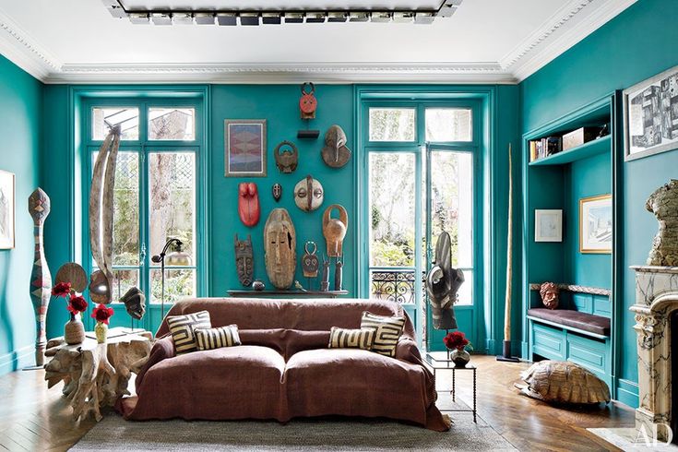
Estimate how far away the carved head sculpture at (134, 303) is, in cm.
473.4
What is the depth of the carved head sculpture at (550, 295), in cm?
562.1
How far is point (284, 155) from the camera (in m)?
6.059
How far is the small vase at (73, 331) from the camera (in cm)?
394.7
